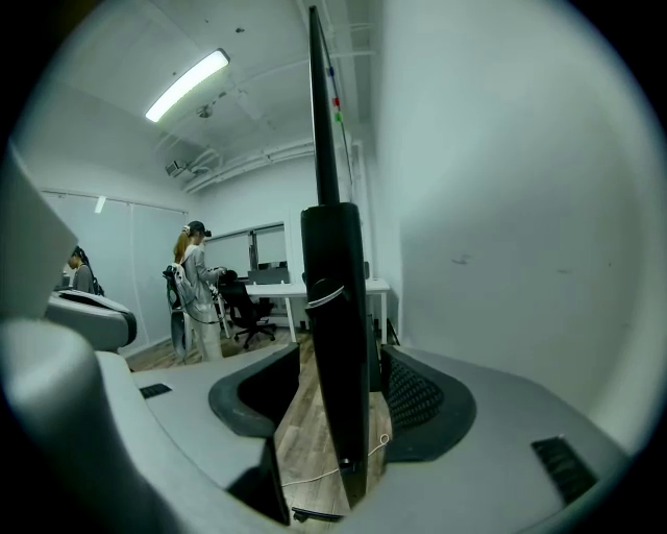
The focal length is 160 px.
The point at (302, 292) vs the point at (218, 227), which is nearer the lens?
The point at (302, 292)

The point at (196, 226) vs the point at (353, 190), which is nearer the lens?
The point at (196, 226)

The point at (446, 139) vs the point at (398, 311), which is nearer the lens?
The point at (446, 139)

In this picture, how far from the camera is the point at (413, 203)?
1.02 m

Q: distance between the point at (413, 203) and the point at (353, 190)?
1.55 m

So how far is the point at (446, 139) from the point at (196, 226)?
2.15 m

what's the real distance the point at (302, 292) to the point at (218, 227)
2.46 m

